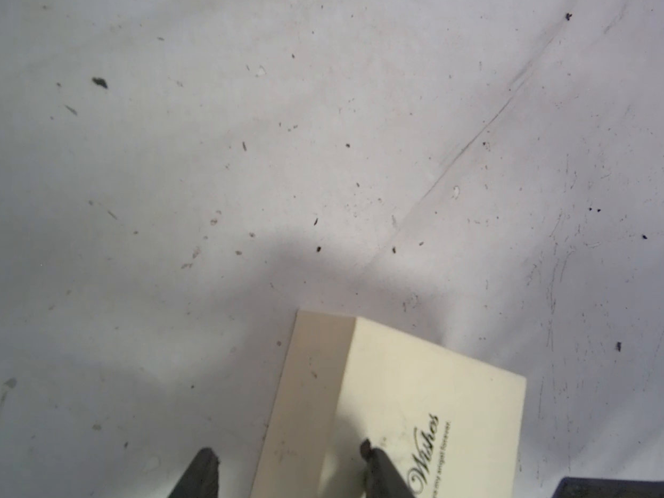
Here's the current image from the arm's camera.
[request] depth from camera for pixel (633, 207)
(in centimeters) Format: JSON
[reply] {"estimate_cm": 27.5}
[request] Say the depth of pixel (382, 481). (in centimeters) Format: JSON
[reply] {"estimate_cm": 8.2}
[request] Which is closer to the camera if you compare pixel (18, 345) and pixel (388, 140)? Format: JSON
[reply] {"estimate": "pixel (18, 345)"}
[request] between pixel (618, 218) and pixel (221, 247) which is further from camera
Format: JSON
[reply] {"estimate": "pixel (618, 218)"}
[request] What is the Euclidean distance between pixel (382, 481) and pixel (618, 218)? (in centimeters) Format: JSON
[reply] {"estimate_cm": 26.2}
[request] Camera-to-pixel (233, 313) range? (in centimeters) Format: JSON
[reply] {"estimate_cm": 11.4}
